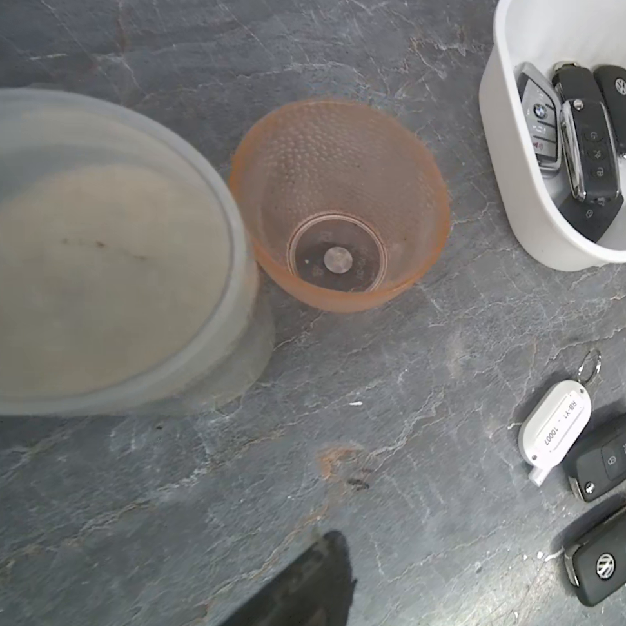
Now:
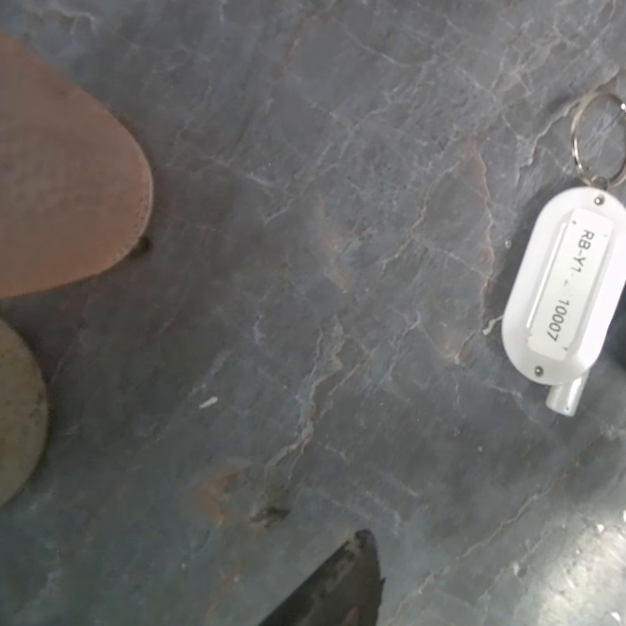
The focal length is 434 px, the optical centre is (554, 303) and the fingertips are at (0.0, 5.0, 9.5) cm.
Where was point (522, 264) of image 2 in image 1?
[542, 404]
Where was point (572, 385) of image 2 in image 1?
[545, 470]
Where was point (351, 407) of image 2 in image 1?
[430, 439]
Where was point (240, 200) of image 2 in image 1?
[422, 309]
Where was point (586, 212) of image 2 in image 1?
[575, 393]
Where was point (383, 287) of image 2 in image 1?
[471, 384]
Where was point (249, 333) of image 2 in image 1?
[396, 376]
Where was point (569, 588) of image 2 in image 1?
[498, 589]
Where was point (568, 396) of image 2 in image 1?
[541, 475]
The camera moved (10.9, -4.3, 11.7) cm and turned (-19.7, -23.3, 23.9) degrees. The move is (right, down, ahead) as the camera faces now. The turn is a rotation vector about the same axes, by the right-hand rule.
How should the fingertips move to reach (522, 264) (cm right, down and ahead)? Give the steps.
In image 1: (542, 404)
Lens distortion: small
Corrected for the turn = (542, 404) rotated by (19.7, 23.3, -23.9) degrees = (736, 214)
Disparity in x = 736 - 522 = 214 px
Pixels from centre = 736 - 554 = 182 px
Depth = (focal length · move right - pixels from centre · move ahead) / disparity = (434 · 10.9 - 182 · 11.7) / 214 = (4730.6 - 2129.4) / 214 = 2601.2 / 214 = 12.2 cm
Right of the camera = (x - centre x) · depth / focal length = (522 - 554) · 12.2 / 434 = -0.9 cm
Down from the camera = (y - centre y) · depth / focal length = (264 - 303) · 12.2 / 434 = -1.1 cm
Offset = (right, down, depth) - fingertips = (-0.9, -1.1, 12.2) - (0.0, 5.0, 9.5) = (-0.9, -6.1, 2.7) cm
Between the fingers? no
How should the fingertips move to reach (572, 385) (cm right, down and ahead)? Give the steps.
In image 1: (545, 470)
Lens distortion: small
Corrected for the turn = (545, 470) rotated by (19.7, 23.3, -23.9) degrees = (763, 275)
Disparity in x = 763 - 572 = 191 px
Pixels from centre = 763 - 554 = 209 px
Depth = (focal length · move right - pixels from centre · move ahead) / disparity = (434 · 10.9 - 209 · 11.7) / 191 = (4730.6 - 2445.3) / 191 = 2285.3 / 191 = 12.0 cm
Right of the camera = (x - centre x) · depth / focal length = (572 - 554) · 12.0 / 434 = 0.5 cm
Down from the camera = (y - centre y) · depth / focal length = (385 - 303) · 12.0 / 434 = 2.3 cm
Offset = (right, down, depth) - fingertips = (0.5, 2.3, 12.0) - (0.0, 5.0, 9.5) = (0.5, -2.7, 2.5) cm
Between the fingers? no
